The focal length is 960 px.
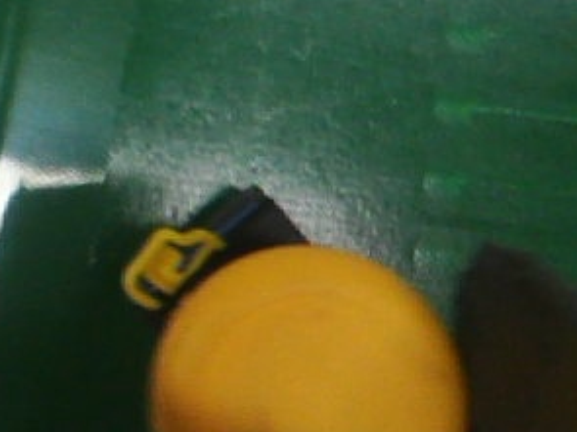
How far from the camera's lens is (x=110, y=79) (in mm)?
185

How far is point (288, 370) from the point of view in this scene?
135 mm

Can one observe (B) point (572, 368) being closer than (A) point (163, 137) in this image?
Yes

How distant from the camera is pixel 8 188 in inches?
7.17

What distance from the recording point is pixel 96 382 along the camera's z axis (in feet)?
0.608

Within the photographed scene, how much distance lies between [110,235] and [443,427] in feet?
0.252

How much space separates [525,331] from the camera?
0.115 m

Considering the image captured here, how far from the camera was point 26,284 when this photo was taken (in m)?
0.183

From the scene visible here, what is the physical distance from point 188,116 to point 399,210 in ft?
0.153

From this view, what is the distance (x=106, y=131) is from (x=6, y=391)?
0.170 ft

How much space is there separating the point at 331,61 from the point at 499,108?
3.6 cm

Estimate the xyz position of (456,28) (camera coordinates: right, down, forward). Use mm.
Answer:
(35, -39, 197)

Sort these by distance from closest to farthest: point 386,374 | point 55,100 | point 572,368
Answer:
point 572,368 → point 386,374 → point 55,100

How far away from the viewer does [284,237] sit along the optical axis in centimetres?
19.1

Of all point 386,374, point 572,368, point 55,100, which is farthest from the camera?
point 55,100

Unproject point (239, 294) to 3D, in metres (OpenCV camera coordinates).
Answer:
(-0.007, 0.011, 0.138)

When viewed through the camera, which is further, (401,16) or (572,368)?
(401,16)

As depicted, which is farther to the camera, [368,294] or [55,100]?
[55,100]

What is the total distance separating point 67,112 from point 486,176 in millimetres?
85

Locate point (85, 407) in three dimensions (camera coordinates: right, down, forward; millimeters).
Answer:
(-38, 36, 185)

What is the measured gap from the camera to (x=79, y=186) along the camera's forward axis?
7.25 inches

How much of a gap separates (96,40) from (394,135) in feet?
0.206

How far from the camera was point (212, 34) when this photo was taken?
0.618 feet
